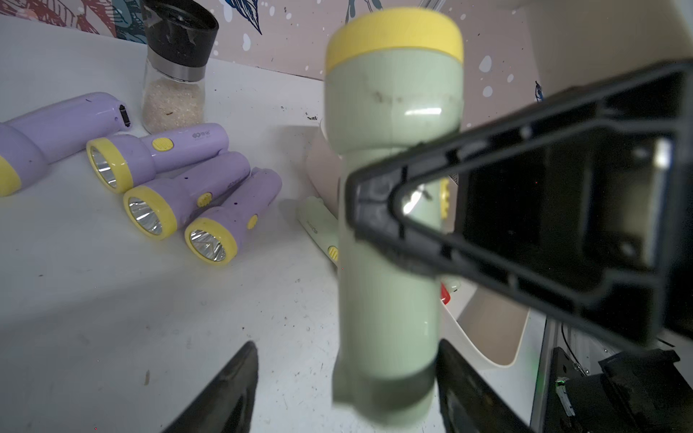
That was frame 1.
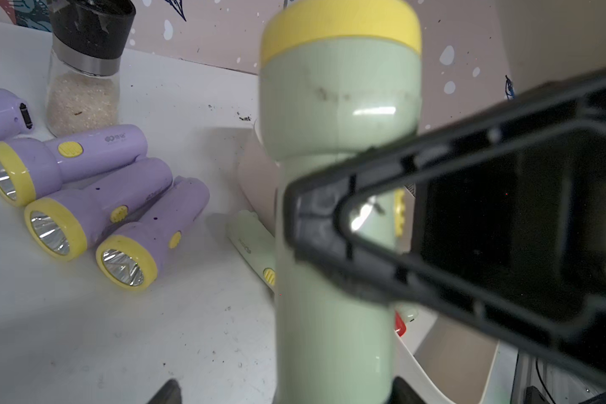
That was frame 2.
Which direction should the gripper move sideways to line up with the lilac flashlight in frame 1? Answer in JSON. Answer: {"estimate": "left"}
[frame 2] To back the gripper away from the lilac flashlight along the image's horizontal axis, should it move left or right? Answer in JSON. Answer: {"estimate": "right"}
